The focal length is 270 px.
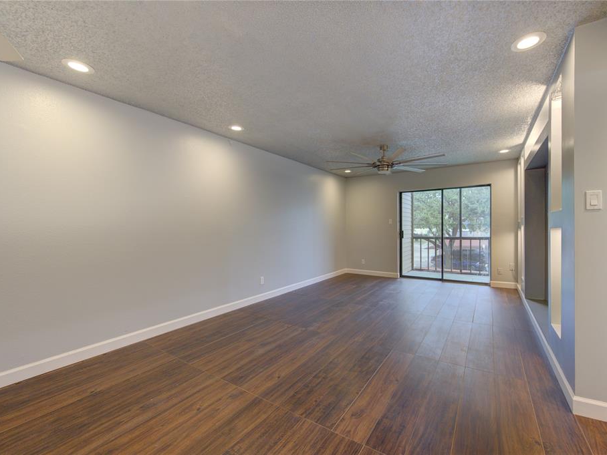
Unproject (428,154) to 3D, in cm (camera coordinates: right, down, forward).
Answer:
(232, -136, 490)

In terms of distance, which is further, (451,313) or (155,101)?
(451,313)

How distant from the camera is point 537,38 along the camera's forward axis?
74.3 inches

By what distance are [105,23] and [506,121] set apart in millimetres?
4211

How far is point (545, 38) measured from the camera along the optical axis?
1.89 meters

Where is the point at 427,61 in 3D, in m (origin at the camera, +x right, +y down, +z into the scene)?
(1.01, -1.35, 2.17)

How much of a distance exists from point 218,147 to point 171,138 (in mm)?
715

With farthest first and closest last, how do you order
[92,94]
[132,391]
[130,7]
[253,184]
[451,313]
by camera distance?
[253,184] > [451,313] > [92,94] > [132,391] > [130,7]

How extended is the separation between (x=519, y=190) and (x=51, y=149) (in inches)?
262

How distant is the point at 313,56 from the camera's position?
2.11 m

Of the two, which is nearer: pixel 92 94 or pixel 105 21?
pixel 105 21

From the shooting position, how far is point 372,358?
2.56m

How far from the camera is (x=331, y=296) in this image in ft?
15.6

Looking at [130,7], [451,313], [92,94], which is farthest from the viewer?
[451,313]

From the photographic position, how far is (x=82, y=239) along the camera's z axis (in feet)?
8.65

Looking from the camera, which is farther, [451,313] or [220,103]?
[451,313]

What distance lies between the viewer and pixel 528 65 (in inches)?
87.1

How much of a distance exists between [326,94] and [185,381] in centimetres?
294

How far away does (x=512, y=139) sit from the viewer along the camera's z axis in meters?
4.06

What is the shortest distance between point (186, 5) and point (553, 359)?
3.88 metres

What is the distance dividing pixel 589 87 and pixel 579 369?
1879 mm

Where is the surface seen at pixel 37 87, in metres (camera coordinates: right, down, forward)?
(-2.34, -1.23, 2.39)

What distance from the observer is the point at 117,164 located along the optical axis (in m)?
2.89
